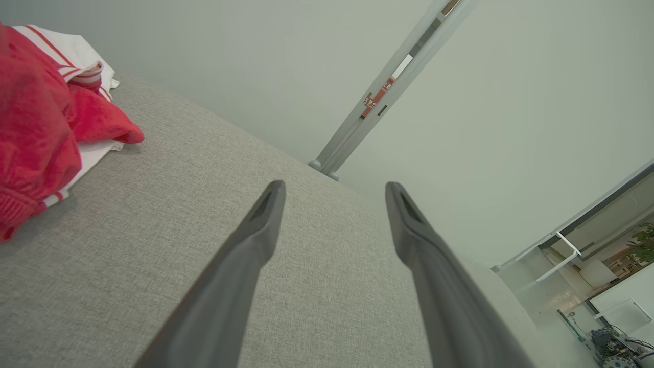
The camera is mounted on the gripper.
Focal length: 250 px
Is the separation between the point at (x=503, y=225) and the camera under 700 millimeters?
No
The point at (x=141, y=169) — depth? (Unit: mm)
236
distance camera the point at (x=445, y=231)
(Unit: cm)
96.4
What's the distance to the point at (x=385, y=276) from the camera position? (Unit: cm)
33.2
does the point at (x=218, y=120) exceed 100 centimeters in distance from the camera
No
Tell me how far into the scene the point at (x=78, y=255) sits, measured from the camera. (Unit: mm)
161
